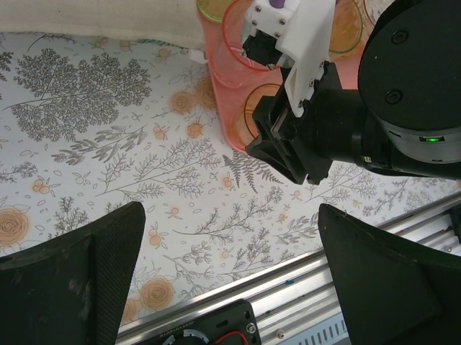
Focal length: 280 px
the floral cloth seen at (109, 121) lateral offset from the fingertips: 14.5 cm to the left
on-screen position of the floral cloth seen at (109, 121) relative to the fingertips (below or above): above
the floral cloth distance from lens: 33.8 cm
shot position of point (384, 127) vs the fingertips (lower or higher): higher
